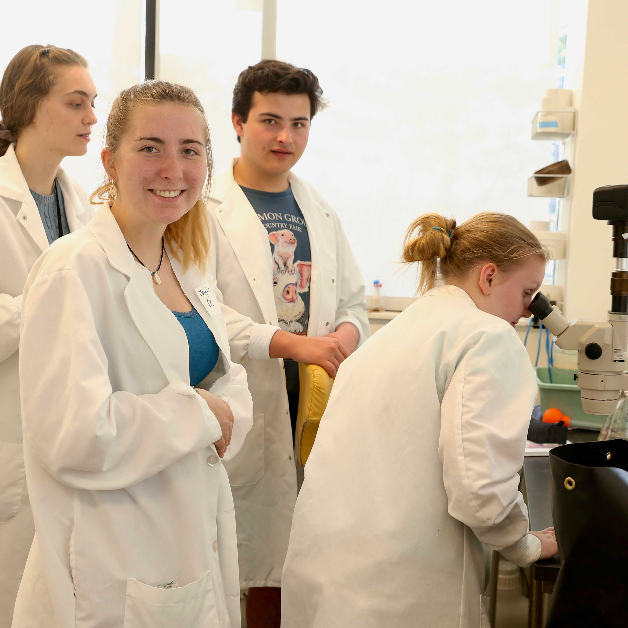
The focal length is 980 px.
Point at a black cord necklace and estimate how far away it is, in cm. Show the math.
Position in the image: (152, 272)
Edge pixels: (127, 242), (161, 282)
Span in pixels = sqrt((161 - 127)^2 + (282 - 242)^2) = 52 px
Physical span ≈ 8.4 cm
Depth = focal length * physical span / span in pixels = 980 * 8.4 / 52 = 158.3 cm
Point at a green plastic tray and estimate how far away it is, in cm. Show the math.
Position in the image: (565, 397)
Edge pixels: (537, 367), (598, 430)
Span in pixels = sqrt((598 - 537)^2 + (430 - 367)^2) = 88 px
Physical span ≈ 19.1 cm
Depth = focal length * physical span / span in pixels = 980 * 19.1 / 88 = 212.7 cm
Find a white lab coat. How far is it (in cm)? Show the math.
Position in the image: (267, 376)
Edge pixels: (261, 583), (289, 175)
Span in pixels = sqrt((289 - 261)^2 + (583 - 175)^2) = 409 px
Physical span ≈ 88.5 cm
Depth = focal length * physical span / span in pixels = 980 * 88.5 / 409 = 212.1 cm
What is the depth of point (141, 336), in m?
1.498
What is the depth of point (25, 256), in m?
1.954
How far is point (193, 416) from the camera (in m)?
1.500
